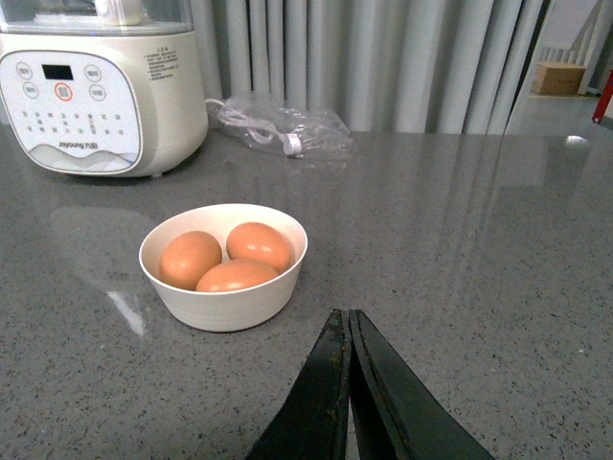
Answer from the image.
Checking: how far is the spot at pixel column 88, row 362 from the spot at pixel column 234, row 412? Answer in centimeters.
10.3 cm
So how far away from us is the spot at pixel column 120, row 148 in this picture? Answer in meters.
0.430 m
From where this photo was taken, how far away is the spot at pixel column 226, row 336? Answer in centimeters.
26.0 cm
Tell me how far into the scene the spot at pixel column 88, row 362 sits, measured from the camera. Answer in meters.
0.239 m
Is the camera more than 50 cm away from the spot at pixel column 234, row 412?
no
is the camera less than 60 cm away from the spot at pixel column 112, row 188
yes
